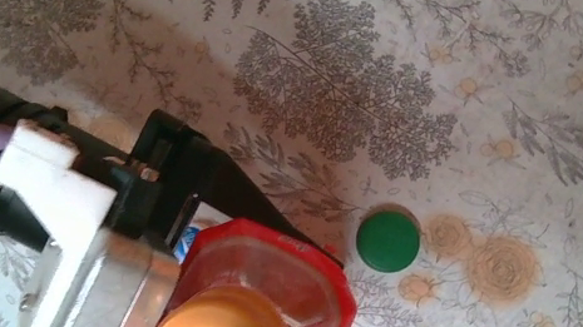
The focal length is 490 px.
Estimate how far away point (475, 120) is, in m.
0.317
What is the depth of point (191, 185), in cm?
18.6
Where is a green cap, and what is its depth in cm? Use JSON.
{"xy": [389, 241], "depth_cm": 31.5}
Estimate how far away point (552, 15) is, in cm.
31.3
